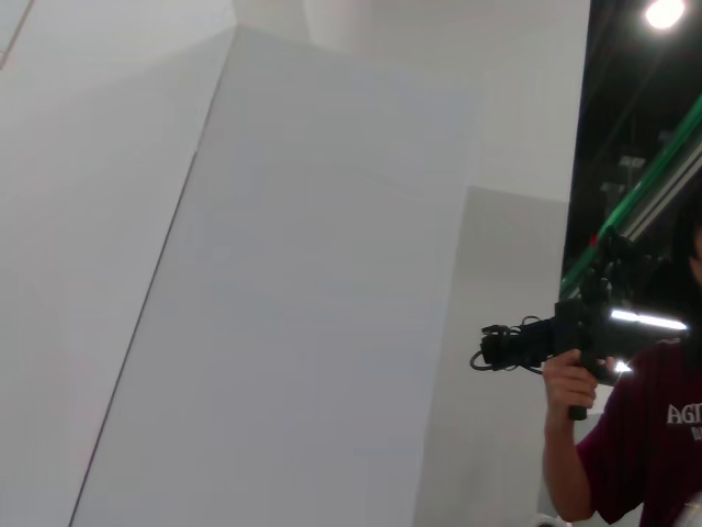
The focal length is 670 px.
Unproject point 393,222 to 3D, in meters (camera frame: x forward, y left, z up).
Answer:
(0.950, -0.071, 0.063)

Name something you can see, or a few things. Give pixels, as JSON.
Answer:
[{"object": "bright ceiling lamp", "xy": [664, 12]}]

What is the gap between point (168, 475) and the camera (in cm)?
82.9

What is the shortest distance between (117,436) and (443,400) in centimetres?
128.4

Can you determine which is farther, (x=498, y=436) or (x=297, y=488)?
(x=498, y=436)

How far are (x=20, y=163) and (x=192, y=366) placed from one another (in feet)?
1.273

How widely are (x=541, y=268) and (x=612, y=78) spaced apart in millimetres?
2867

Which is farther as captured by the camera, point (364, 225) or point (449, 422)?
point (449, 422)

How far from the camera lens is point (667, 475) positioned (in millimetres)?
1026

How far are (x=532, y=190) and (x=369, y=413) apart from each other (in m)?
1.482

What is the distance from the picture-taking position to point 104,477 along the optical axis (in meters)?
0.823

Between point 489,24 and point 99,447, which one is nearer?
point 99,447

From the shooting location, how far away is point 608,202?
5.215m

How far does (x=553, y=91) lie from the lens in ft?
7.452

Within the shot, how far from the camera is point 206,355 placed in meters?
0.883

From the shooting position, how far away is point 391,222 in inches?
37.41

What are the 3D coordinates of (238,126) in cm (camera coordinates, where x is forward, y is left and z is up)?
(97.9, 15.3, 20.4)

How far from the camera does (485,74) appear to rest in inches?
88.70
